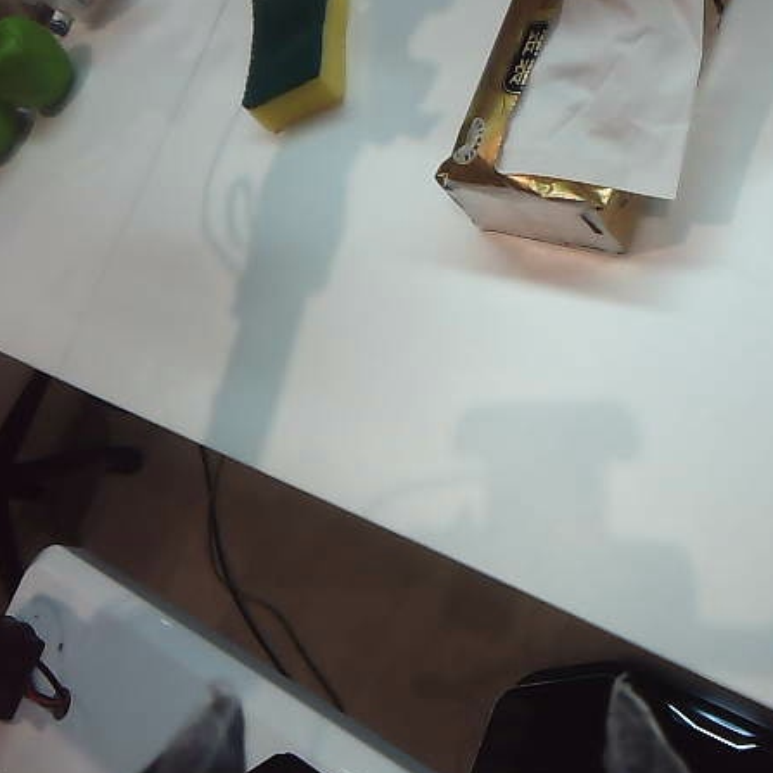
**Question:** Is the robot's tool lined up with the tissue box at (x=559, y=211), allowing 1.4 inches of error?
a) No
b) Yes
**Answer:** a

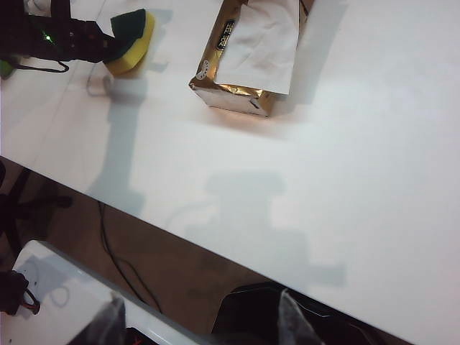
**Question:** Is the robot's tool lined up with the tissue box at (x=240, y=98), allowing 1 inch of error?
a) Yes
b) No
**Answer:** b

